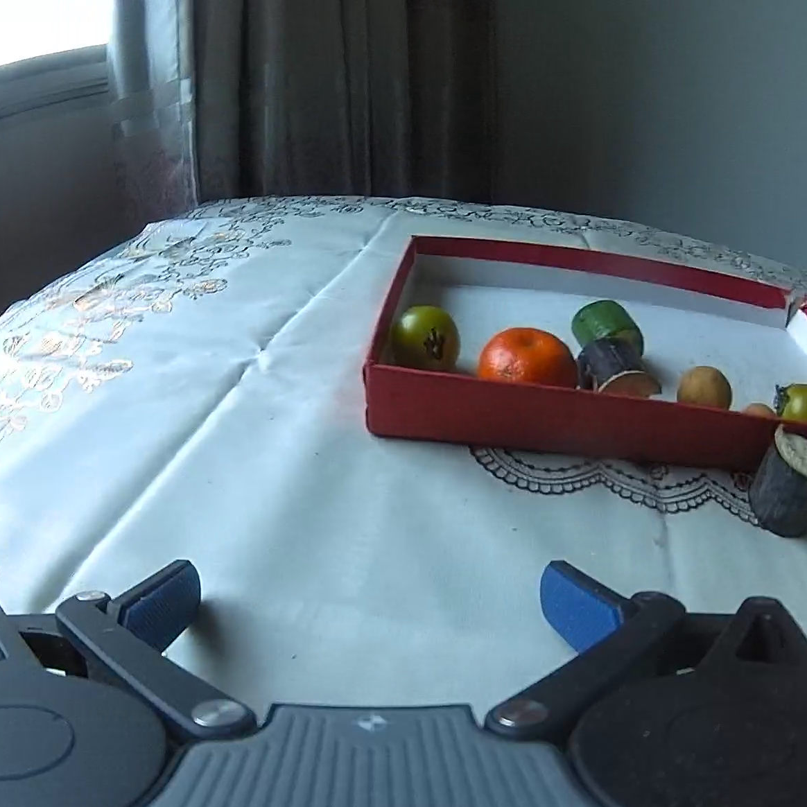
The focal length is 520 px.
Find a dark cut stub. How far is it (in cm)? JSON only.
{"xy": [618, 361], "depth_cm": 20.6}
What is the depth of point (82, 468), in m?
0.21
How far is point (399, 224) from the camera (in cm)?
48.8
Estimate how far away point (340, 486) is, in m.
0.20
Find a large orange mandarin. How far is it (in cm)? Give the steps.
Pixel: (526, 356)
Opposite edges: (480, 352), (574, 359)
Apparent size = √((574 - 480)² + (359 - 352)²) = 94 px
Real size ≈ 4.1 cm
Distance = focal length · real size / apparent size = 520 · 4.1 / 94 = 22.7 cm
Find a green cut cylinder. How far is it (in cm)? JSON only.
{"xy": [608, 326], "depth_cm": 24.5}
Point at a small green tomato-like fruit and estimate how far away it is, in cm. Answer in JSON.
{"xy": [805, 403], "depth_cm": 19.2}
